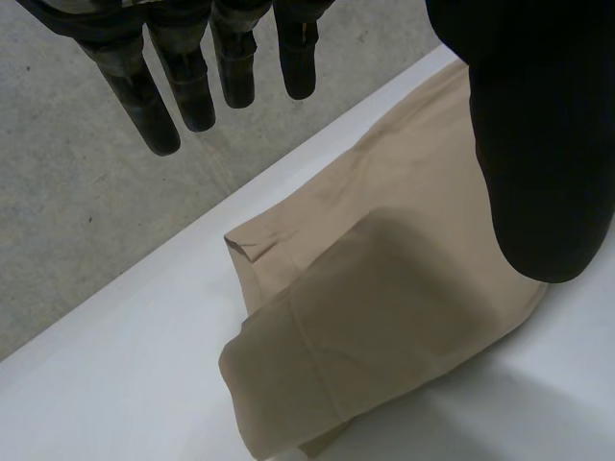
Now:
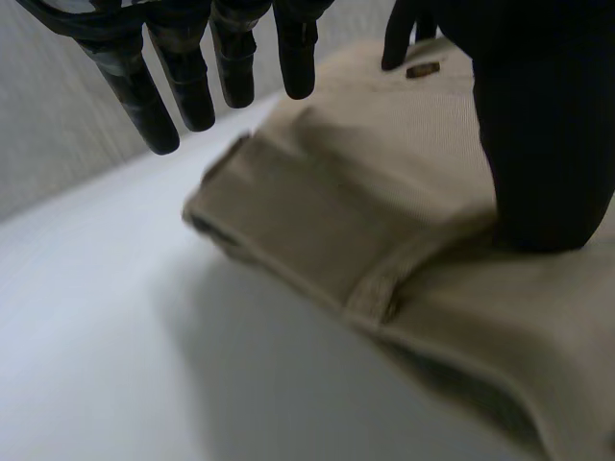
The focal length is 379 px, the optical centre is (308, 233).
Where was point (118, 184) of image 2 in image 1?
[232, 210]
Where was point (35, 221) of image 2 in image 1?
[174, 248]
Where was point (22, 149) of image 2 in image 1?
[158, 193]
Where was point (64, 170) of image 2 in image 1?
[188, 205]
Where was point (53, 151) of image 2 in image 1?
[178, 191]
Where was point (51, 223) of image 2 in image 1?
[188, 248]
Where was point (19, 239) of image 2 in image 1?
[168, 263]
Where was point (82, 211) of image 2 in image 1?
[209, 235]
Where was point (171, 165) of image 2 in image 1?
[272, 188]
